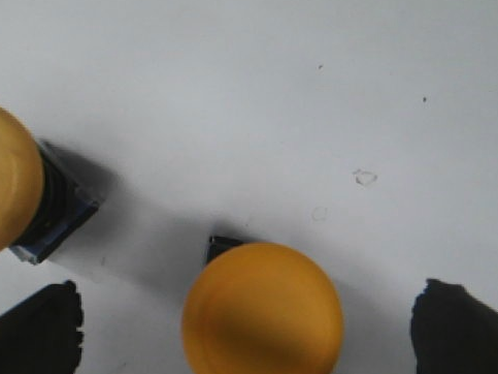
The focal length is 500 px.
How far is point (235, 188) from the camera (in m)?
0.195
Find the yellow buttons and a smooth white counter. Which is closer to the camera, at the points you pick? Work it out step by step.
Yellow buttons: pixel (263, 325), depth ≈ 11.7 cm
Smooth white counter: pixel (279, 91), depth ≈ 20.0 cm
Depths: 11.7 < 20.0
Closer: yellow buttons
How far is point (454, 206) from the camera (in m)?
0.205
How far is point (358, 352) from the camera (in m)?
0.196
